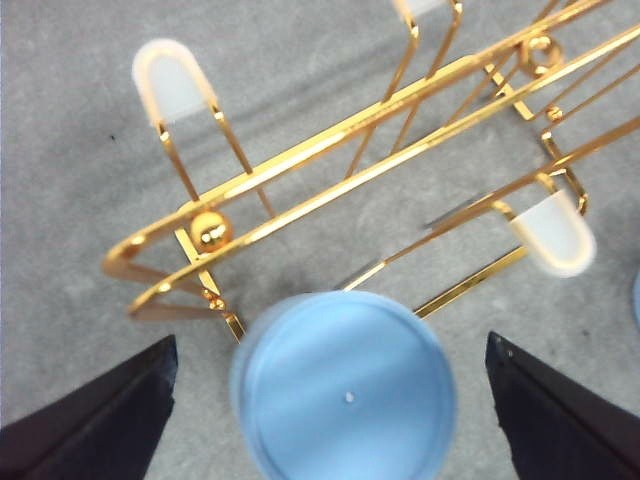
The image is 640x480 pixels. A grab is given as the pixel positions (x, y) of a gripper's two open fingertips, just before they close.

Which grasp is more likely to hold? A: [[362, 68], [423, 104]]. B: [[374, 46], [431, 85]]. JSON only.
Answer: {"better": "A", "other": "blocked"}

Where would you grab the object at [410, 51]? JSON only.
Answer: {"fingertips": [[375, 73], [414, 94]]}

